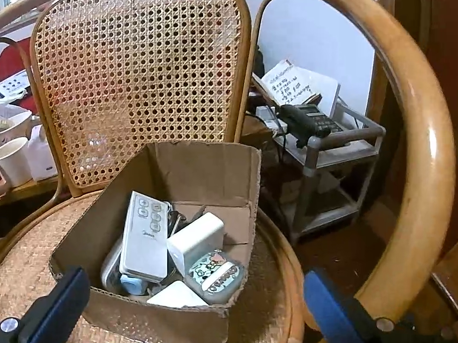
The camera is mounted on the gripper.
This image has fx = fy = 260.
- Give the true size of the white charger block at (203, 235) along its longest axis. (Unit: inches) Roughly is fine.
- 3 inches
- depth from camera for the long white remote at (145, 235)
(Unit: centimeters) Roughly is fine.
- 29 centimeters
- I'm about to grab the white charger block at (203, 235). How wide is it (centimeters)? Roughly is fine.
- 4 centimeters
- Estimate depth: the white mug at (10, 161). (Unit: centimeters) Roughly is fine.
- 47 centimeters
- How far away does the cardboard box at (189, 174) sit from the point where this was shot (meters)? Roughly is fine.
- 0.38 meters
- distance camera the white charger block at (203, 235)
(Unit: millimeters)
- 287 millimeters
